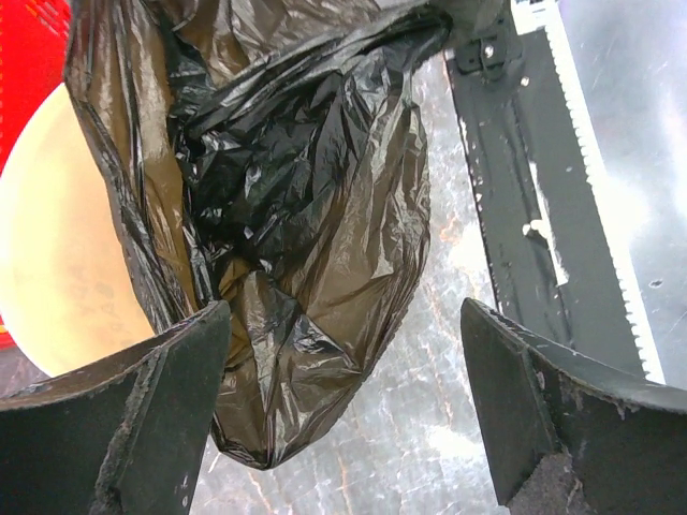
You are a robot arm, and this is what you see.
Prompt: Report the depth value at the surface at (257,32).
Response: 24.4 centimetres.

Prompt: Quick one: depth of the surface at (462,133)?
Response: Depth: 47.1 centimetres.

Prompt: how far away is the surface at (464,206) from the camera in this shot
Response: Depth: 45.4 centimetres.

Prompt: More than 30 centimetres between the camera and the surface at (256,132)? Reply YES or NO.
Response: NO

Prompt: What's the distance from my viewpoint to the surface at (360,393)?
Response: 44.1 centimetres, roughly.

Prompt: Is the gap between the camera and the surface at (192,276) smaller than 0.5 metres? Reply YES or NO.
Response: YES

